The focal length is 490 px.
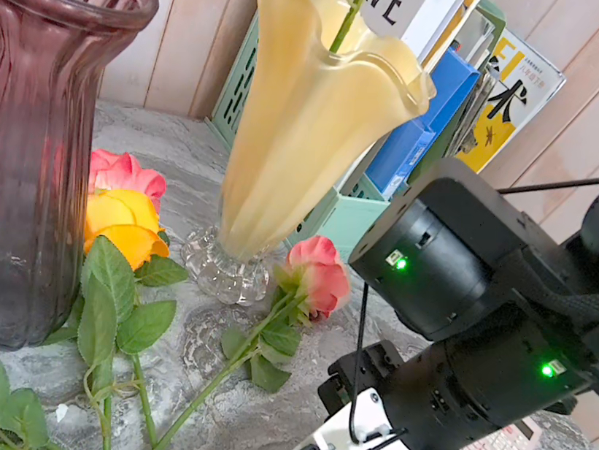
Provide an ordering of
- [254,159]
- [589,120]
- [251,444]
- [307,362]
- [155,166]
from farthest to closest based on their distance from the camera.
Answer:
[589,120] → [155,166] → [307,362] → [254,159] → [251,444]

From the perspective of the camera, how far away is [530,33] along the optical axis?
0.76 m

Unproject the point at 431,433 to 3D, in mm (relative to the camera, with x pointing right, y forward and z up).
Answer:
(68, 248, -101)

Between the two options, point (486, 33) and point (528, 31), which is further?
point (528, 31)

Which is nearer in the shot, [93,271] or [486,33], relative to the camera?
[93,271]

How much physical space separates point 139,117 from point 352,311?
0.33m

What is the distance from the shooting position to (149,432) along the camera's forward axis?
1.003ft

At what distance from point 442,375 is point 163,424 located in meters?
0.19

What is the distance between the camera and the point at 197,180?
0.57 m

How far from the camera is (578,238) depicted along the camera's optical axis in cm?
25.2

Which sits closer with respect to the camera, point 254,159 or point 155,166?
point 254,159

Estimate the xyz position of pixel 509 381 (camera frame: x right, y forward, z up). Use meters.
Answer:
(0.095, 0.227, -0.068)

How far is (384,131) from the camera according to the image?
36.1cm

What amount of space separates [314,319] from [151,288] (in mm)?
168

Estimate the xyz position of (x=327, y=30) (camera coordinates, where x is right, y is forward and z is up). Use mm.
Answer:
(15, 343, 113)

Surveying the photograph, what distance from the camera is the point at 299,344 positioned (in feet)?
1.50

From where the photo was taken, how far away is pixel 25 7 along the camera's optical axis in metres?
0.19

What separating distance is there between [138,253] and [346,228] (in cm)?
27.2

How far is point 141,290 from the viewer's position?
39.9cm

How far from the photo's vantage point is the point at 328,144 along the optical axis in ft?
1.18

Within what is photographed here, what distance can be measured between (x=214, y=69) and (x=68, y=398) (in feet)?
1.60

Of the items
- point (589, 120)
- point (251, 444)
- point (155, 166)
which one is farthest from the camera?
point (589, 120)

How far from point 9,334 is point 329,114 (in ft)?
0.80
